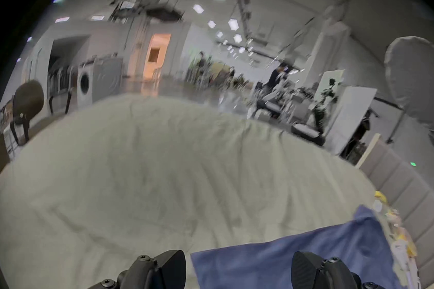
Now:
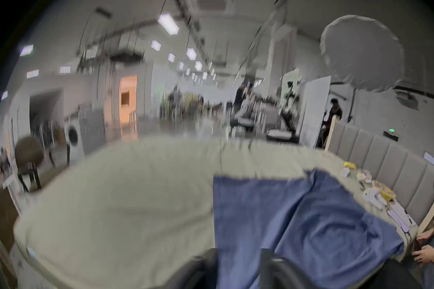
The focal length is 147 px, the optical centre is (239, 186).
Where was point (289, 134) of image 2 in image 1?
[316, 133]
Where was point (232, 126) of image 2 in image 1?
[258, 108]
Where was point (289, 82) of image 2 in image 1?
[331, 80]
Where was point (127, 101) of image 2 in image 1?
[155, 58]
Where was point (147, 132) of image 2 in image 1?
[168, 92]
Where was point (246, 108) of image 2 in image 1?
[278, 93]
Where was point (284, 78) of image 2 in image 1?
[325, 75]
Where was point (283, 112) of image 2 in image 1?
[317, 108]
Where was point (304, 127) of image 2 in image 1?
[332, 131]
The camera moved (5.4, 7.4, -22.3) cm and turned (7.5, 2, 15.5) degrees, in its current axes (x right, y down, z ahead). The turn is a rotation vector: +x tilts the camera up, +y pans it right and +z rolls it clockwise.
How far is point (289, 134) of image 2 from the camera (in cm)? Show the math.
Match in image 1: (316, 133)
Lens distortion: too large to triangulate
Depth by eye ≈ 287.3 cm
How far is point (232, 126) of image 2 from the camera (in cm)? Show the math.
Match in image 1: (258, 108)
Lens distortion: too large to triangulate
Depth by eye ≈ 387.2 cm
